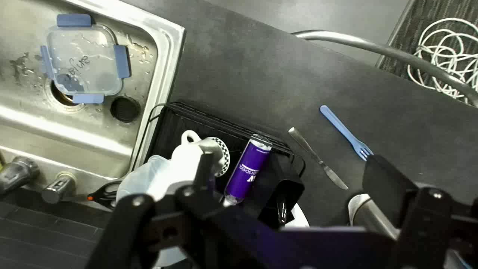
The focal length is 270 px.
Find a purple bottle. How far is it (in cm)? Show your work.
Pixel: (248, 170)
Edges: (235, 168), (254, 178)
Span in the image = √((254 − 235)² + (178 − 168)²) = 21 px
True span ≈ 4.6 cm
Depth = focal length × true span ÷ span in the image = 270 × 4.6 ÷ 21 = 59.1 cm
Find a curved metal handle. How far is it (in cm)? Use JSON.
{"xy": [358, 41], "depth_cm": 62.8}
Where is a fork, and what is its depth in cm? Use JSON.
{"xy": [343, 130], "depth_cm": 62.6}
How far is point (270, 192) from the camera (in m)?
0.505
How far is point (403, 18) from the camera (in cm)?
131.7
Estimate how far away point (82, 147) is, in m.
0.644
